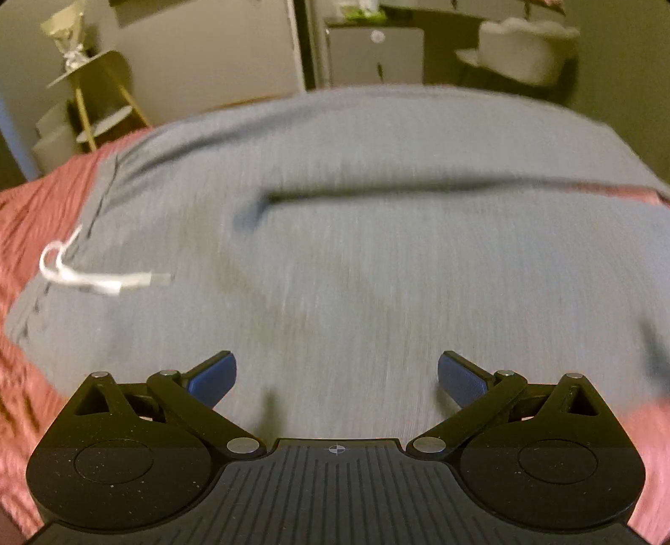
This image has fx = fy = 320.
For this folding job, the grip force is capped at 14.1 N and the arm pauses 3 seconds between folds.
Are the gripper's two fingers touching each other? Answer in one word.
No

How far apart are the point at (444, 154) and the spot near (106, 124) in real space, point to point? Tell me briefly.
Just about 176.8 cm.

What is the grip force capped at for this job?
14.1 N

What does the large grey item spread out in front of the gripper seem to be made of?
Woven fabric

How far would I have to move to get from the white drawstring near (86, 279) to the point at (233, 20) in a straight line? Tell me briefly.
I'd say 165.9 cm.

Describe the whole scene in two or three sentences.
A dark two-fingered gripper with blue pads faces a large grey piece of fabric with a white cord at its left side, spread over a pinkish-red textured cover. Behind it is a room with a small round side table holding a wrapped bouquet on the left. A grey cabinet and a pale upholstered chair stand towards the right.

